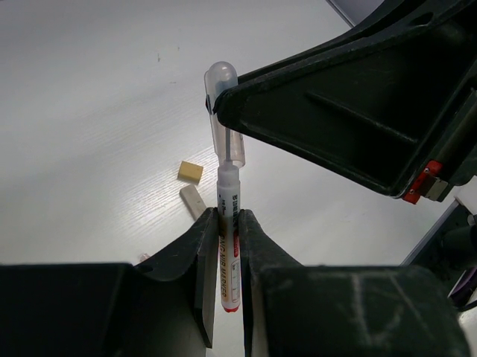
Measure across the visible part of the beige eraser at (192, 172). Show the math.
Actual span ≈ 3.1 cm
Endpoints: (180, 169), (201, 175)
Span in the image = √((201 - 180)² + (175 - 169)²) = 22 px
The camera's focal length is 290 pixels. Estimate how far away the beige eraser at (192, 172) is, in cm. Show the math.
Depth = focal length × actual span / span in the image = 290 × 3.1 / 22 = 40.9 cm
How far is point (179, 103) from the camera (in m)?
0.464
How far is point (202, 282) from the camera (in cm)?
8.2
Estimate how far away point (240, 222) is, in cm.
12.4
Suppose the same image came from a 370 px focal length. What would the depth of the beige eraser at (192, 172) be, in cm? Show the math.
Depth = focal length × actual span / span in the image = 370 × 3.1 / 22 = 52.1 cm
